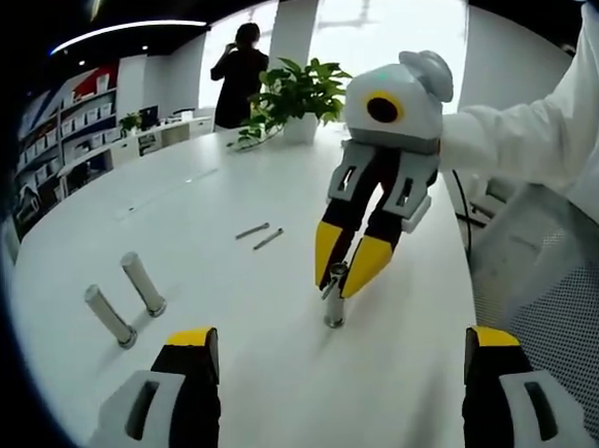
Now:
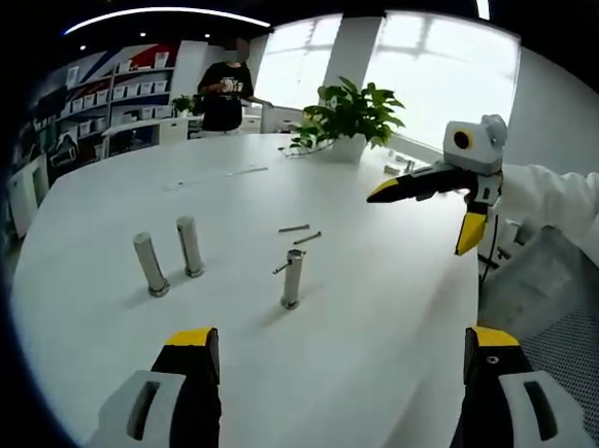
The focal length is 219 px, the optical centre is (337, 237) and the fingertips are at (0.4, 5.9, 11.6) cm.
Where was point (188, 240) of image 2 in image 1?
[138, 279]
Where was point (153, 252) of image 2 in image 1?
[108, 304]
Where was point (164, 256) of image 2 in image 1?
[122, 304]
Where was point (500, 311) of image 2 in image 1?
[494, 277]
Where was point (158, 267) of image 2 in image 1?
[118, 317]
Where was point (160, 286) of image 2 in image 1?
[127, 337]
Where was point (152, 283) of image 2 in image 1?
[118, 336]
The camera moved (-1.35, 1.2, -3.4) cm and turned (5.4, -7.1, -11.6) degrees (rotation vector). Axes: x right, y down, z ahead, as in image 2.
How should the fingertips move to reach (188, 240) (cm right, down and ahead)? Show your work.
Same point in image 1: (138, 279)
Lens distortion: large, but it has little effect on this depth
Without the rotation = (138, 279) rotated by (-5.4, 7.1, 11.6) degrees = (175, 260)
Shift in y = 260 - 240 = 20 px
Pixels from centre = 260 - 237 = 23 px
Depth = (focal length × move down - pixels from centre × move ahead) / shift = (219 × 1.2 - 23 × (-3.4)) / 20 = (262.8 - (-78.2)) / 20 = 341 / 20 = 17.1 cm
Right of the camera ≈ -14.0 cm
Down from the camera ≈ 0.3 cm
Offset = (right, down, depth) - fingertips = (-14.0, 0.3, 17.1) - (0.4, 5.9, 11.6) = (-14.4, -5.6, 5.5) cm
Between the fingers? no
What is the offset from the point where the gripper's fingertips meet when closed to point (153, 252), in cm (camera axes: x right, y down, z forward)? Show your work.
Same point in image 1: (108, 304)
Lens distortion: too large to triangulate
Estimated depth ≈ 15.1 cm
Right of the camera ≈ -17.2 cm
Down from the camera ≈ 1.5 cm
Offset = (right, down, depth) - fingertips = (-17.2, 1.5, 15.1) - (0.4, 5.9, 11.6) = (-17.6, -4.4, 3.5) cm
Between the fingers? no
